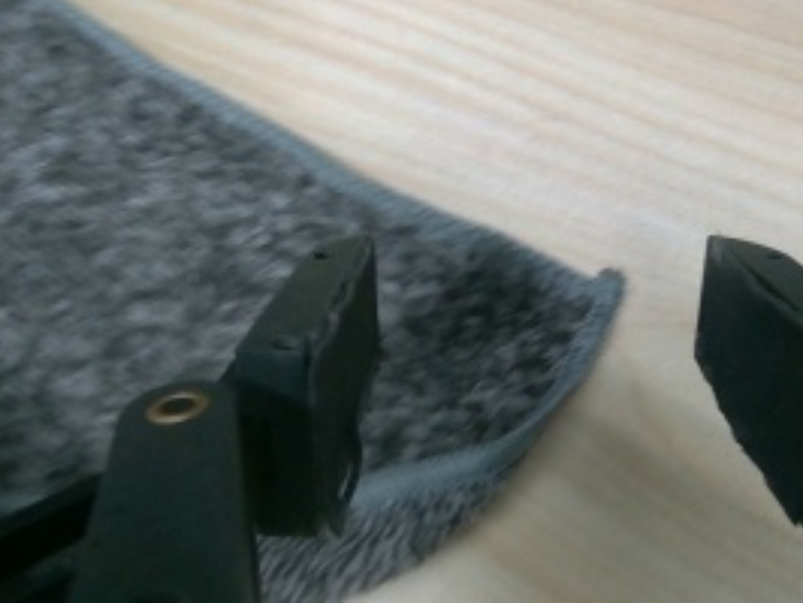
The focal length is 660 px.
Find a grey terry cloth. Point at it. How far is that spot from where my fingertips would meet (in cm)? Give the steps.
Where the fingertips would meet: pixel (533, 278), depth ≈ 11.2 cm
Grey terry cloth: pixel (86, 212), depth ≈ 16.1 cm
Ahead = object depth - fingertip depth = 16.1 - 11.2 = 4.9 cm
Right of the fingertips ≈ -10.6 cm
Down from the fingertips ≈ -1.3 cm
Straight-line distance = sqrt(ahead^2 + right^2 + down^2) = sqrt(4.9^2 + (-10.6)^2 + (-1.3)^2) = 11.7 cm
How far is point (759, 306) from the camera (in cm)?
8.2
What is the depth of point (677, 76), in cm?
15.7
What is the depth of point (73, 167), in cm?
16.6
